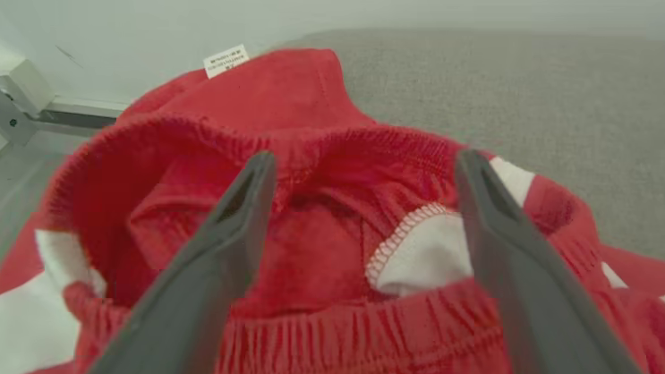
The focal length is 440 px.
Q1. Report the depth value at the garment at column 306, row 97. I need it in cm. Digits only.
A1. 23.8

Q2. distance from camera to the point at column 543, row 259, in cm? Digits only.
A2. 7.5

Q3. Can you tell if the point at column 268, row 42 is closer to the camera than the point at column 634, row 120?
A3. No.

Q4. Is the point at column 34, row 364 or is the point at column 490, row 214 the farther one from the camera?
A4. point at column 34, row 364

